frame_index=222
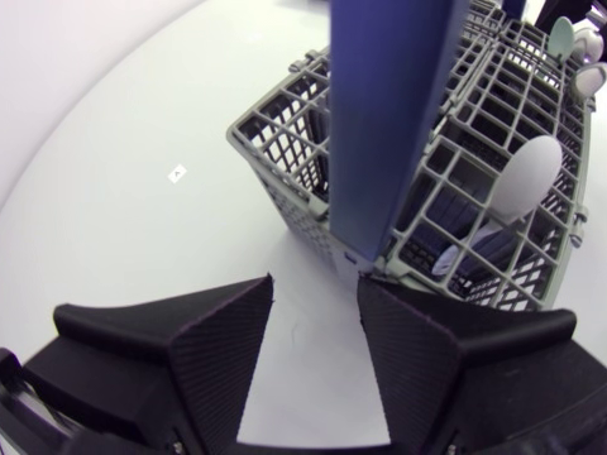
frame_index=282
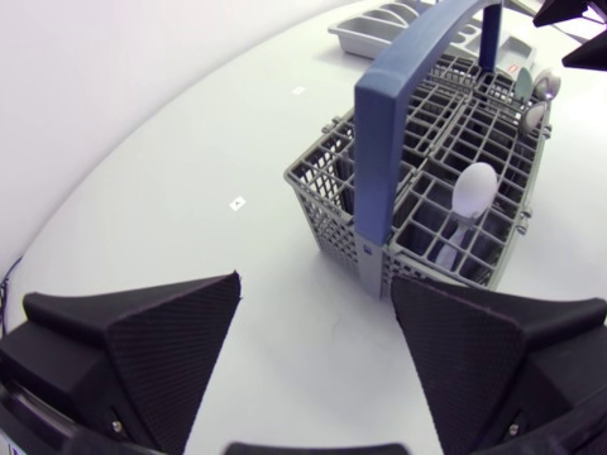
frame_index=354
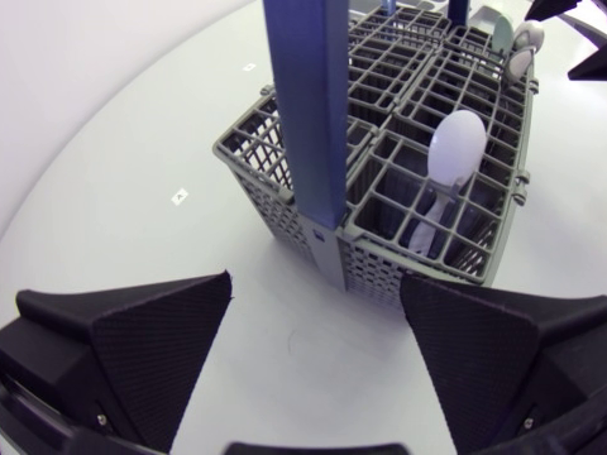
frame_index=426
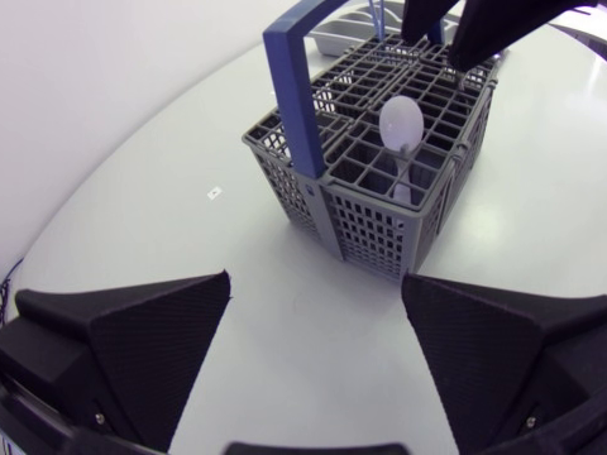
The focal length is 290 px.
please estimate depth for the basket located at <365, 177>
It's about 6.5 inches away.
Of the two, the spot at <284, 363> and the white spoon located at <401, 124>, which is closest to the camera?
The white spoon located at <401, 124>.
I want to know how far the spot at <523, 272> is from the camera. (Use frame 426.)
The depth is 8.2 inches.
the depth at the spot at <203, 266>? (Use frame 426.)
12.0 inches.
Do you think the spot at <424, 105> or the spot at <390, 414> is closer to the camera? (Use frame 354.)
It looks like the spot at <424, 105> is nearer.
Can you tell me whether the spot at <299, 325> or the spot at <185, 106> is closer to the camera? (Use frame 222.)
The spot at <299, 325> is closest.
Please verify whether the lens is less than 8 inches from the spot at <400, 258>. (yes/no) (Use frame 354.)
Yes.
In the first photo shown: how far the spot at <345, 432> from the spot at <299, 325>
Close to 3.5 inches.
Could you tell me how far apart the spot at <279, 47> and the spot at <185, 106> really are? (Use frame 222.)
My estimate is 5.7 inches.
